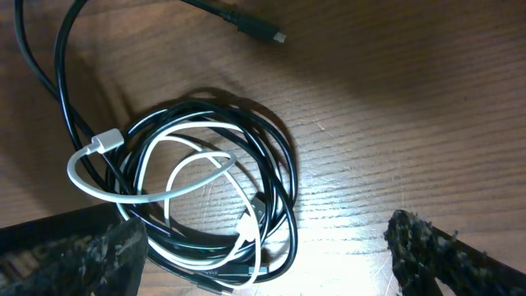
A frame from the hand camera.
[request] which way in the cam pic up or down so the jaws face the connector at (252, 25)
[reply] up
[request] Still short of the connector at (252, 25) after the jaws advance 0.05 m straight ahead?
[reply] Yep.
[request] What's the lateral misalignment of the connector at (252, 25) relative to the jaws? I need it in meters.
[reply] left: 0.005
